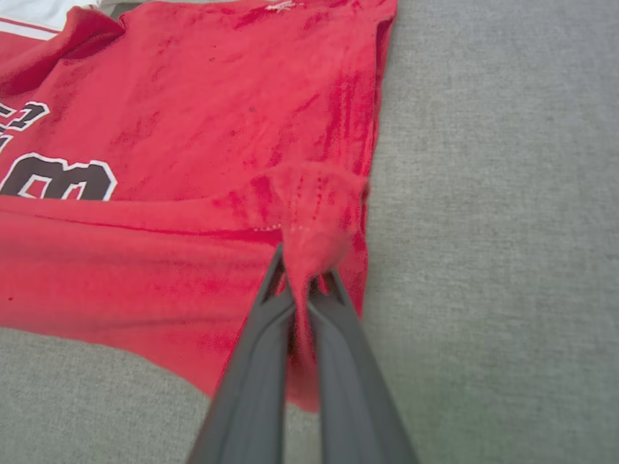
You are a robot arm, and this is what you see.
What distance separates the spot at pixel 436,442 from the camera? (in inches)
Looks like 5.0 inches.
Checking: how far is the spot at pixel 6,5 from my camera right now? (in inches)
The spot at pixel 6,5 sits about 11.5 inches away.
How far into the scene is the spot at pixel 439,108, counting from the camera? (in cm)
Approximately 18.1 centimeters.
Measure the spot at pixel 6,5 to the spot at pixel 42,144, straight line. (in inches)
Around 7.8 inches, point to point.
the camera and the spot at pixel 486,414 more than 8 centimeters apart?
Yes.
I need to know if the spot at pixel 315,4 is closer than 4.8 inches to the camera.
No.
